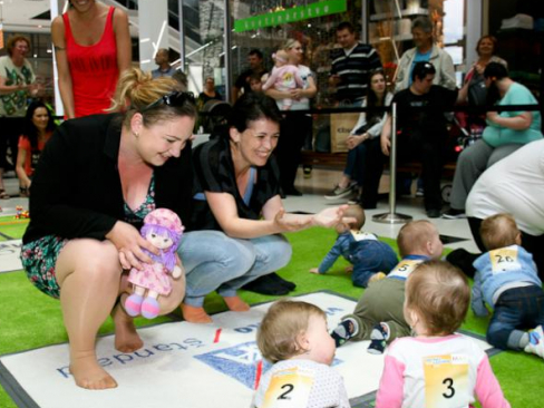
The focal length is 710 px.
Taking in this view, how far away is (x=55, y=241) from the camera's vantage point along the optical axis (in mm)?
2329

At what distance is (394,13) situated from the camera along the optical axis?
833 cm

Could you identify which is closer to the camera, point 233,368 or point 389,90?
point 233,368

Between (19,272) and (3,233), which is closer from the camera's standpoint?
(19,272)

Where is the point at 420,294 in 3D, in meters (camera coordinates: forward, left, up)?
(1.67, -0.35, -0.22)

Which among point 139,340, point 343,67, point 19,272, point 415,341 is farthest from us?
point 343,67

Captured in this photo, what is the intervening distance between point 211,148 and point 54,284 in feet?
3.00

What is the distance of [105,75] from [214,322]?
1.60 m

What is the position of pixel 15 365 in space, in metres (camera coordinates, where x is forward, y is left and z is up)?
(2.41, 0.89, -0.56)

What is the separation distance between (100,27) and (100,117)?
155 cm

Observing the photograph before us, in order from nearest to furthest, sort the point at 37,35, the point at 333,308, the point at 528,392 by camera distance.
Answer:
the point at 528,392 < the point at 333,308 < the point at 37,35

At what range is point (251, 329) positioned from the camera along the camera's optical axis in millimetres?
2802

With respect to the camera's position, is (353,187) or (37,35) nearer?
(353,187)

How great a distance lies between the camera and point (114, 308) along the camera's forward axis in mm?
2555

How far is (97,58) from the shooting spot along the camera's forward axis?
12.2 feet

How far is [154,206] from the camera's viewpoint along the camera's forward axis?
245cm

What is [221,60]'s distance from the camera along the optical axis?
446 inches

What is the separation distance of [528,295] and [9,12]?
20.5m

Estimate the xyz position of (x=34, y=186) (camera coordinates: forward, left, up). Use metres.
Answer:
(2.26, 0.76, 0.06)

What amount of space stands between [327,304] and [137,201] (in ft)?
3.60

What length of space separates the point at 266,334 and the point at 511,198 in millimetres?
2220

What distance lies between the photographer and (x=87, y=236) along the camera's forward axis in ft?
7.04

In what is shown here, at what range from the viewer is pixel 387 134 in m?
6.19
